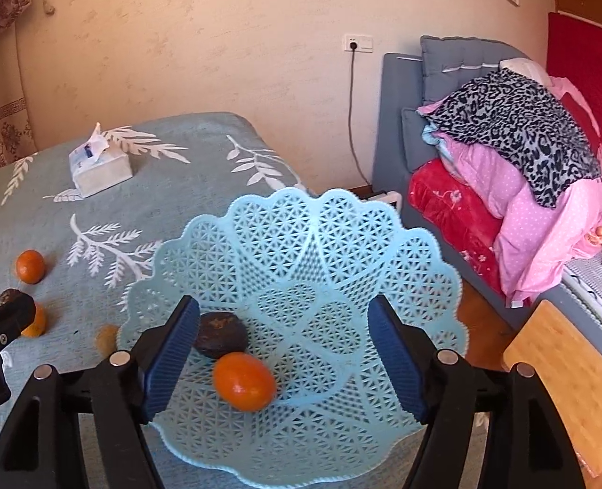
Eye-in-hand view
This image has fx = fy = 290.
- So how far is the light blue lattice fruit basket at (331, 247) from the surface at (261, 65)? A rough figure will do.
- 1.15 m
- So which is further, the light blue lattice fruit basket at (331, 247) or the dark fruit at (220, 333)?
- the light blue lattice fruit basket
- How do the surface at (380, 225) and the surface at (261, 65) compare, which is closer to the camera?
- the surface at (380, 225)
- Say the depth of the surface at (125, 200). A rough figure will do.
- 0.34 m
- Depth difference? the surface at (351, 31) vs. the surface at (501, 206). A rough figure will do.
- 0.18 m
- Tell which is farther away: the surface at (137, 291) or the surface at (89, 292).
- the surface at (89, 292)
